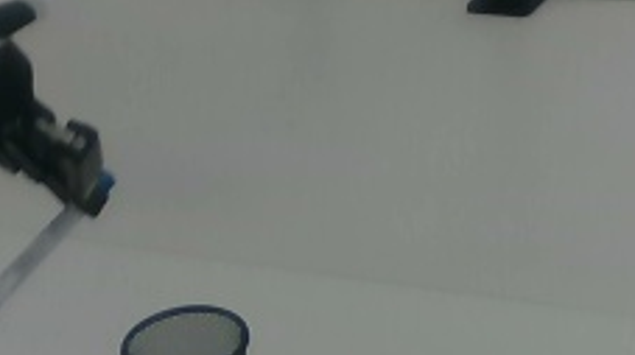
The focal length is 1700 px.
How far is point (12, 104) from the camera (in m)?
1.080
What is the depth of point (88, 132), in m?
1.100
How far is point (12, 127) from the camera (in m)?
1.104
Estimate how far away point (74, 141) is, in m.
1.099
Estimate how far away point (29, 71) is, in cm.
109.2
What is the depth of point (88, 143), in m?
1.103
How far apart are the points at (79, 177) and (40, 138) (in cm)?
4.0
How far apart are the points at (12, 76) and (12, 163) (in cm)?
9.3
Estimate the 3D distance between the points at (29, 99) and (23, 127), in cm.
1.9
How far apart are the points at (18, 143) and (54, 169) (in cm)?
3.7
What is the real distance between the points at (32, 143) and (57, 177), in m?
0.041
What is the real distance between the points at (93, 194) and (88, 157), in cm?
6.0
